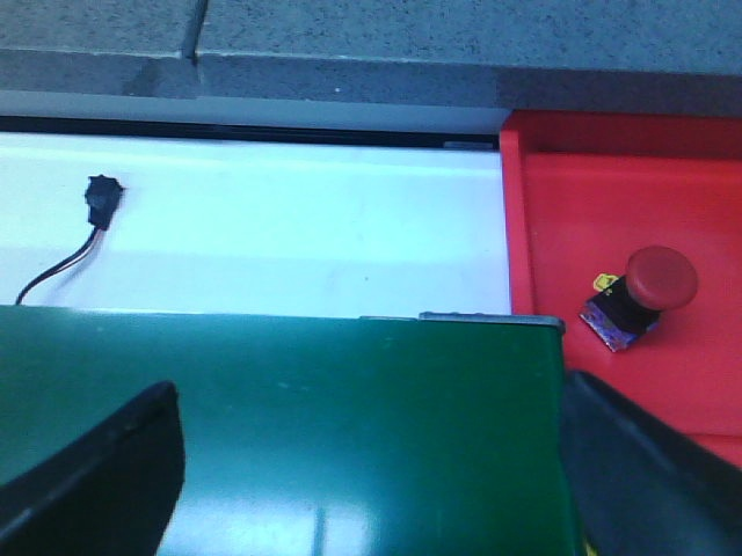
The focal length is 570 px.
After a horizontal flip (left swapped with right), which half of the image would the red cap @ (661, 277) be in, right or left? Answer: Left.
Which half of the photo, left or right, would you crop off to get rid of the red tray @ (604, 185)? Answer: Right.
